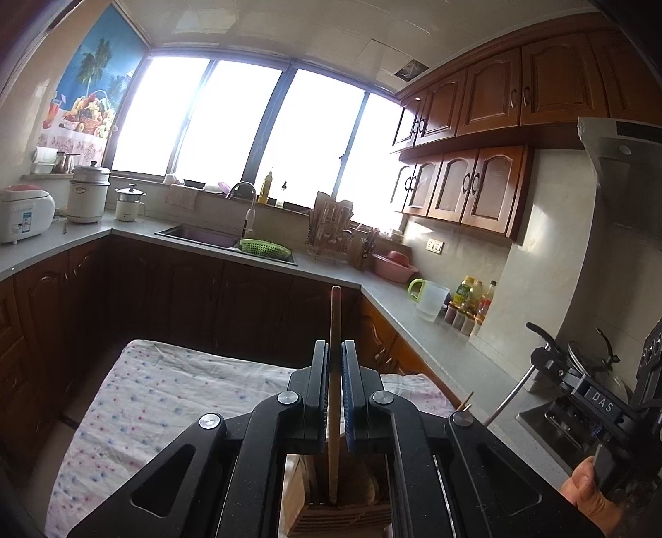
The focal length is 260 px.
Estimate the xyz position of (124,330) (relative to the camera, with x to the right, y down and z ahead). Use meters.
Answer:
(-1.223, 0.273, 1.084)

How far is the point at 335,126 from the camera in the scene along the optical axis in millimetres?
1736

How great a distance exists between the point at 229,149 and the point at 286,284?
1.196 metres

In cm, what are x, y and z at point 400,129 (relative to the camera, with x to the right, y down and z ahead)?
(48.4, -113.9, 160.0)

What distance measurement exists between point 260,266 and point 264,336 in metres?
0.390

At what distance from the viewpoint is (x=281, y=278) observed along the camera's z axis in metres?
1.255

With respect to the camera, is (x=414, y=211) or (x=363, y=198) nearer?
(x=414, y=211)

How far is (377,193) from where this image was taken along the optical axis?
1.967 m

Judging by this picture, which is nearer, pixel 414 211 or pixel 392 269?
pixel 414 211

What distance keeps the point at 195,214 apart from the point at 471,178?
1679mm

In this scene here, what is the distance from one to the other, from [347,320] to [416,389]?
2.568ft

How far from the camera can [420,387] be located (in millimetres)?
622

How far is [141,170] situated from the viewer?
144.0cm

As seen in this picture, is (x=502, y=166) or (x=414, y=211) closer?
(x=502, y=166)

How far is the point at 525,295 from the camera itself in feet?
2.424

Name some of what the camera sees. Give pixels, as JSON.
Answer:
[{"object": "wooden holder", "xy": [344, 512]}]

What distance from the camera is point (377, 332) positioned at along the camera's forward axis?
3.613 feet

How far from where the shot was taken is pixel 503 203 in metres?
0.839
